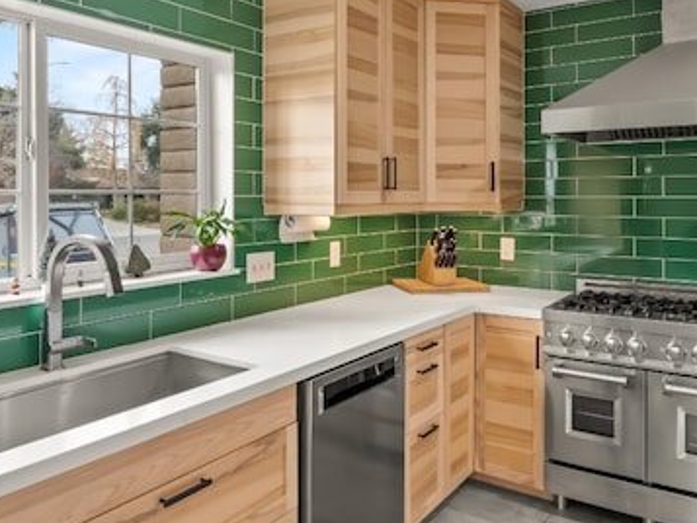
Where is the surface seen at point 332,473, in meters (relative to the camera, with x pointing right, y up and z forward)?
(-0.05, -0.64, 2.03)

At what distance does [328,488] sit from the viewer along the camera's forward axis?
6.63ft

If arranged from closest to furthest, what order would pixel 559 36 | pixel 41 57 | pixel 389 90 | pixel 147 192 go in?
pixel 41 57, pixel 147 192, pixel 389 90, pixel 559 36

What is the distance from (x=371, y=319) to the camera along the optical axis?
2506 mm

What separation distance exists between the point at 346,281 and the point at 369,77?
1009 mm

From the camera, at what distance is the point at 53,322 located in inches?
69.9

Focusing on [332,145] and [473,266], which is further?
[473,266]

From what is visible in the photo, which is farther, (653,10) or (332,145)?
(653,10)

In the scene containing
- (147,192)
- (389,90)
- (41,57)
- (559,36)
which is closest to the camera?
(41,57)

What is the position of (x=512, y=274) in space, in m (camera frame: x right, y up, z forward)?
(0.86, -0.06, 3.42)

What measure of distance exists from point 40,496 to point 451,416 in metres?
1.83

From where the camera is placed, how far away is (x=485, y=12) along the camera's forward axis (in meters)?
2.97

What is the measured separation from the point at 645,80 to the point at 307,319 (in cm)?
165

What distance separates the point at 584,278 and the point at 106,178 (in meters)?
2.26

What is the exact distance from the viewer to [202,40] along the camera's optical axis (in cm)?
226

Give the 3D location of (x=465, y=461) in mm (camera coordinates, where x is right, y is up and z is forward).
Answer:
(509, -863, 2918)

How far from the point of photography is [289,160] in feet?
8.22

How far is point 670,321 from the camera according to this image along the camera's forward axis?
252cm

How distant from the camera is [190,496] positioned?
1550 millimetres

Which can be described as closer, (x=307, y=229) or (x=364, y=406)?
(x=364, y=406)

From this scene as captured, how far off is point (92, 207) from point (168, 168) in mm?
356

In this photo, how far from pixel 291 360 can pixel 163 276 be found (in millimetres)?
658

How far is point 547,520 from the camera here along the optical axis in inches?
110
